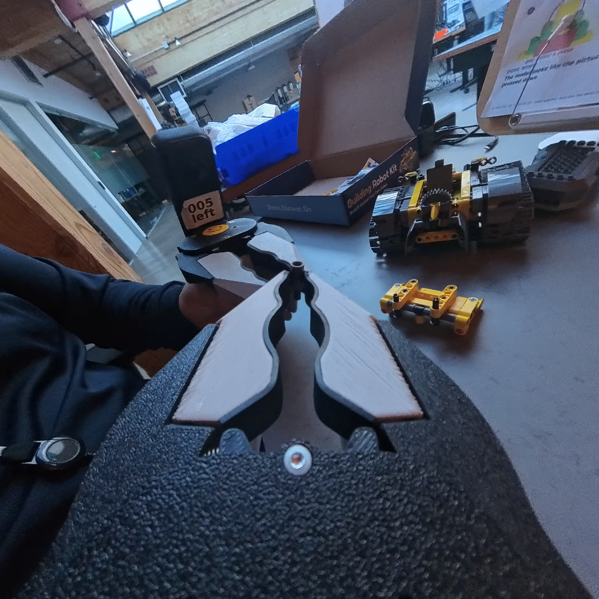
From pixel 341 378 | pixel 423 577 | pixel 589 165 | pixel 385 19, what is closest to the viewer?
pixel 423 577

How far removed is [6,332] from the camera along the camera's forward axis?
24.6 centimetres

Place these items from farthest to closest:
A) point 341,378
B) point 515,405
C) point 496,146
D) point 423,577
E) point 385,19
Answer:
point 385,19, point 496,146, point 515,405, point 341,378, point 423,577

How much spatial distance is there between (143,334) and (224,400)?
1.193ft

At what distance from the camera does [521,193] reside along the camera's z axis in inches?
8.69

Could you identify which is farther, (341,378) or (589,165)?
(589,165)

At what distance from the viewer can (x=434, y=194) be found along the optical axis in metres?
0.245

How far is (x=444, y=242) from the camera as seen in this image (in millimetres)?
306

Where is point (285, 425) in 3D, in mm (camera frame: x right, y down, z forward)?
(-12, 104, 208)

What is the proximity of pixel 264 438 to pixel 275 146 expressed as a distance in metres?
0.755

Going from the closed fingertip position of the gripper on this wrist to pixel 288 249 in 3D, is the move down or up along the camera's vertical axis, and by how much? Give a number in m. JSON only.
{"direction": "up", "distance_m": 0.024}

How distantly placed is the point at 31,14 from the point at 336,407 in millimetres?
5698

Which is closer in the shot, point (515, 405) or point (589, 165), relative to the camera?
point (515, 405)

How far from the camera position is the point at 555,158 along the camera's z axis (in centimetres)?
27.6

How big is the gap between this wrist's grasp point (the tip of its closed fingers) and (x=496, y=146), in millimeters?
530

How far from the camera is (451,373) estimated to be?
0.621 feet

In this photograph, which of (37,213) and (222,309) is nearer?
(222,309)

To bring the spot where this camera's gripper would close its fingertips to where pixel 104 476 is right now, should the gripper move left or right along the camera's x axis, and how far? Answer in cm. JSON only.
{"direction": "left", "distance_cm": 4.0}

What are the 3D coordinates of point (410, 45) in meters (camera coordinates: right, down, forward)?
(0.200, -0.458, 0.453)

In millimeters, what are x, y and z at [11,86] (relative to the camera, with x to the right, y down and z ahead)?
(-3656, -2706, 3189)

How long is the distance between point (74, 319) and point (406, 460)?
17.68 inches

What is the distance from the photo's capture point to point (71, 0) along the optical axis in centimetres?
317.9

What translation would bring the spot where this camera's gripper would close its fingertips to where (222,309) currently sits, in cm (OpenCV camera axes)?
(-8.0, 2.4, 10.8)

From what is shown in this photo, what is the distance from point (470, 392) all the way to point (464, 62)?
8.353 feet

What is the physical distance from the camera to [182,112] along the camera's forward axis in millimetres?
3670

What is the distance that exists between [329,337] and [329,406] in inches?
0.99

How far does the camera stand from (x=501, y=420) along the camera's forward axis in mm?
156
